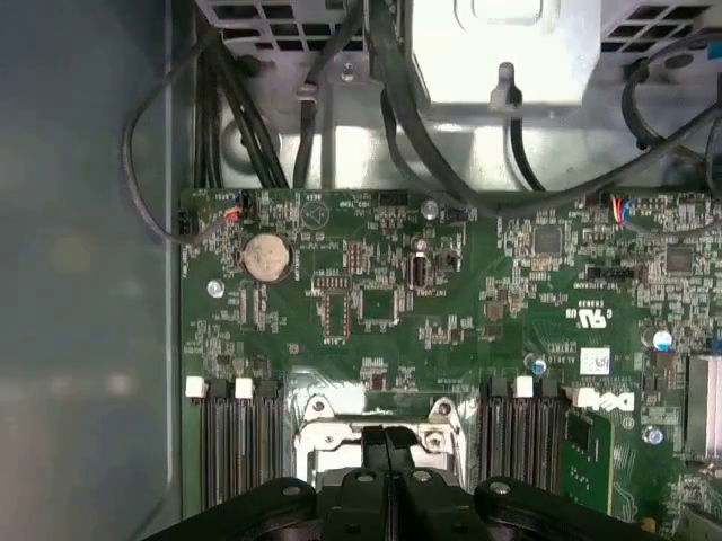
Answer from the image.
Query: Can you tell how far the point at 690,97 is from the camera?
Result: About 0.21 m.
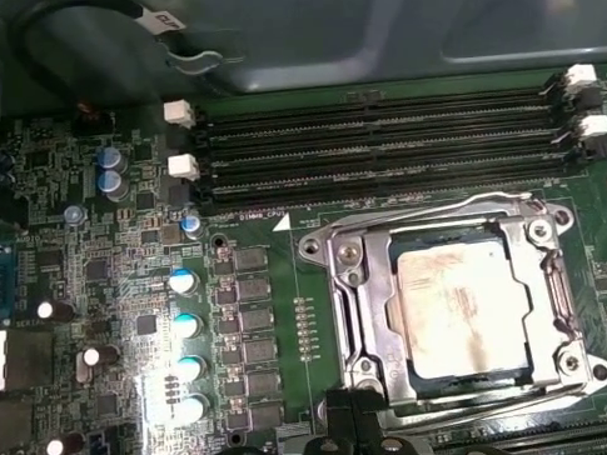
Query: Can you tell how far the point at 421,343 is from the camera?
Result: About 0.16 m.
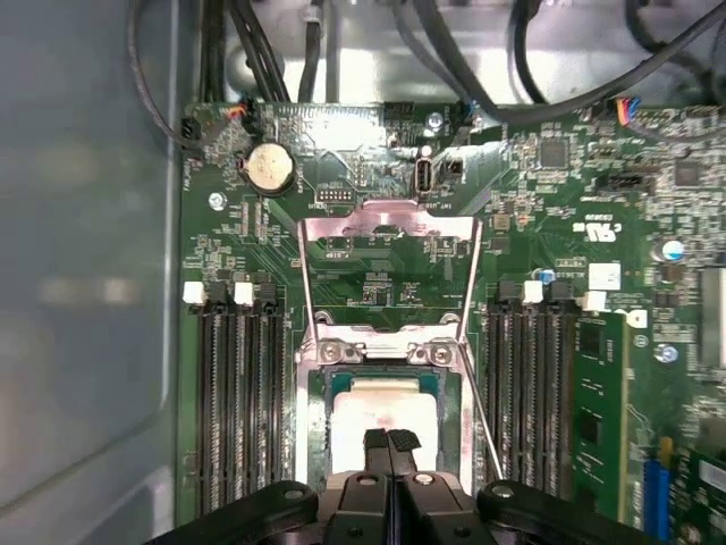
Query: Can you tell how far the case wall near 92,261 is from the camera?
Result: About 0.14 m.
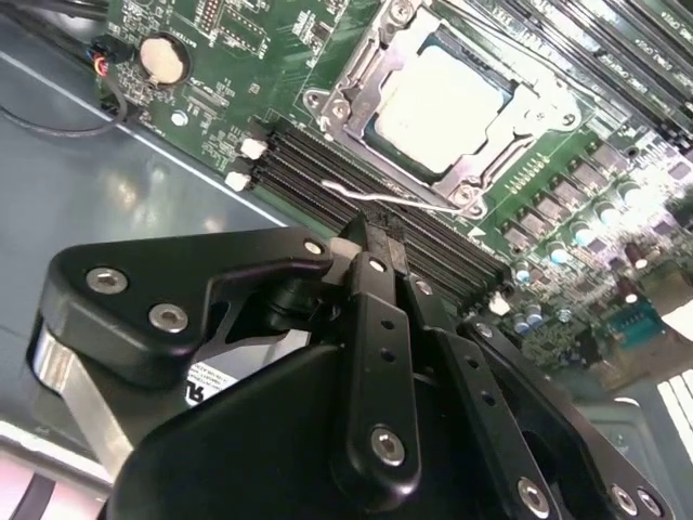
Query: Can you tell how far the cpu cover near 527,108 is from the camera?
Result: About 0.17 m.
